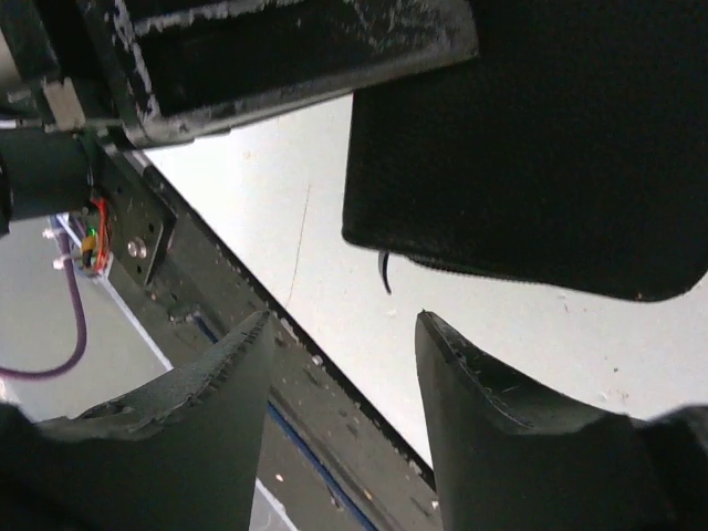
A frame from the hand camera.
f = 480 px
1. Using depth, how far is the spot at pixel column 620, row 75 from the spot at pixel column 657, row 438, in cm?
10.4
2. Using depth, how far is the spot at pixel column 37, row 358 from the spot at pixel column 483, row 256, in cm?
57.2
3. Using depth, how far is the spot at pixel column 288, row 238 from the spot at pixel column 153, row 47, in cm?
15.4
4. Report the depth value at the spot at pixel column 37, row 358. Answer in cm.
53.0
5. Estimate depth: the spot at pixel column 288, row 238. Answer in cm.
25.9
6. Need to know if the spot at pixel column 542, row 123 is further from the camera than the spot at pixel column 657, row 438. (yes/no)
yes
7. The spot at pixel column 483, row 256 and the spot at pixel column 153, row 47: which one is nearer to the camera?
spot at pixel column 153, row 47
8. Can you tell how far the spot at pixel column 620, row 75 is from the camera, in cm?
11.5
